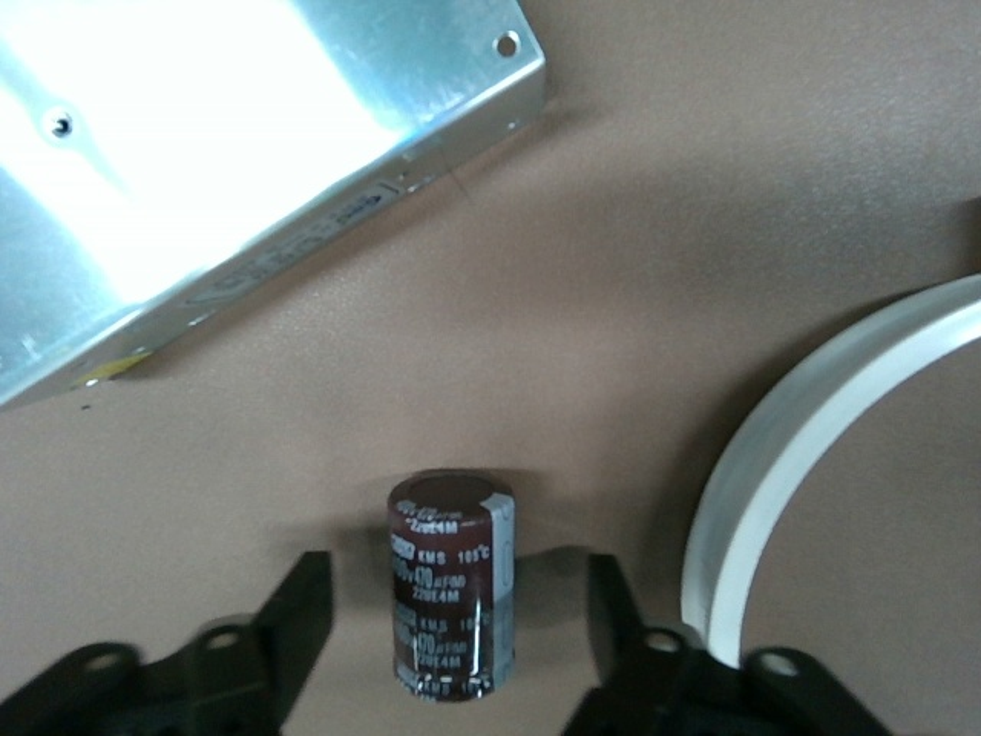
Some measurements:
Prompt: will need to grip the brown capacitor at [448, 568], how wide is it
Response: 2.8 cm

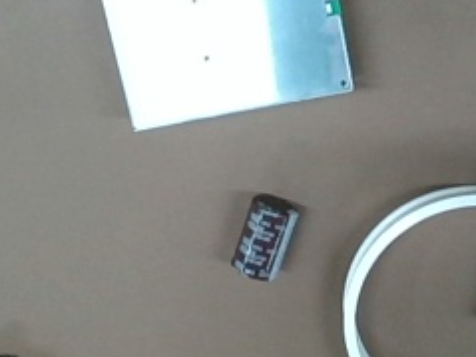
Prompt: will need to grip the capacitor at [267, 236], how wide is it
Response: 3.2 cm

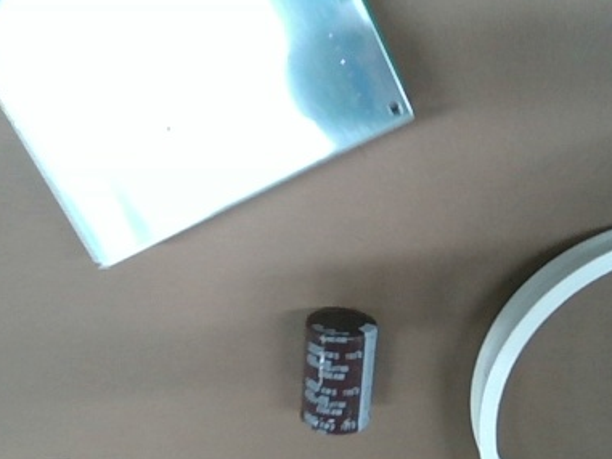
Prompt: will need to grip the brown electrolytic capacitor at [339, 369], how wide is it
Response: 2.8 cm

